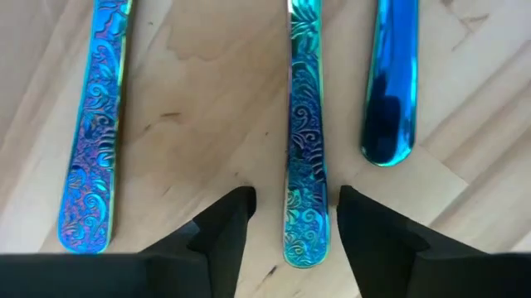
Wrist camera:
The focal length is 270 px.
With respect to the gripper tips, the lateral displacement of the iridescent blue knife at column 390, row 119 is 0.031 metres right.
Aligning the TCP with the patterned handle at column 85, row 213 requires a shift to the left.
